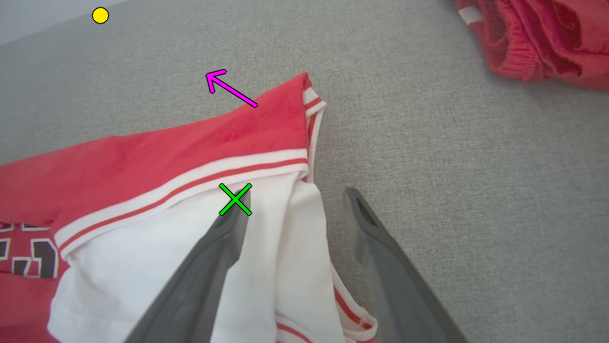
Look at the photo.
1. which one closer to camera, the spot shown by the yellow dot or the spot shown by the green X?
The spot shown by the green X.
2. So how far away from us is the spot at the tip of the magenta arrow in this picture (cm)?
~19.8 cm.
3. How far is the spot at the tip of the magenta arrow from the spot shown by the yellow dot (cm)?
~25.0 cm.
